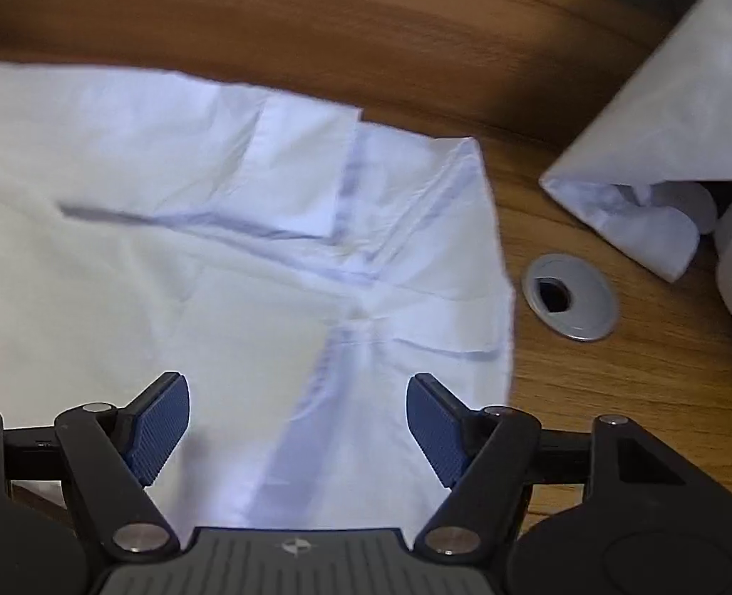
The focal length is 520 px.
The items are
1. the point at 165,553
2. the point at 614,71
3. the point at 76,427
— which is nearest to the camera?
the point at 165,553

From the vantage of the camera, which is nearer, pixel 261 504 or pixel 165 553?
pixel 165 553

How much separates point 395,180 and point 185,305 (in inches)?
5.83

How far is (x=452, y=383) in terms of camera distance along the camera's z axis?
0.771 ft

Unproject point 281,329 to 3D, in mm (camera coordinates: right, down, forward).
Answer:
(-37, 15, 233)

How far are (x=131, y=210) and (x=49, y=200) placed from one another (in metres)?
0.051

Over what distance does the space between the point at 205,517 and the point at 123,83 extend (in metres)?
0.299

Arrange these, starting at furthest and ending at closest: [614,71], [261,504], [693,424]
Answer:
[614,71]
[693,424]
[261,504]

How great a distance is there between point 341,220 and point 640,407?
0.189 m

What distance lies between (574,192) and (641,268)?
6.5cm

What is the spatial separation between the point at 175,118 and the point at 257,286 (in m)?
0.148

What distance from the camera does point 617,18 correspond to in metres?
0.292

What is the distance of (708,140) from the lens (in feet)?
0.736

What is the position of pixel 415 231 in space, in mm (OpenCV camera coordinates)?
(28, -36, 290)

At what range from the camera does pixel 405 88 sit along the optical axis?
365mm

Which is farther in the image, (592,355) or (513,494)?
(592,355)

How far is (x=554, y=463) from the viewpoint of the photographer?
3.41 inches

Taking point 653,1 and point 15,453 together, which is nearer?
point 15,453

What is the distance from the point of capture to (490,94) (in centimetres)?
35.5

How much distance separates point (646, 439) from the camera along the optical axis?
0.272 ft

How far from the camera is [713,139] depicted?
222 millimetres

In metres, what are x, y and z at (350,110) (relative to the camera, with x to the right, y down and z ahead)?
(-0.008, -0.117, 0.317)

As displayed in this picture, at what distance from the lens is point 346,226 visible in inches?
11.08
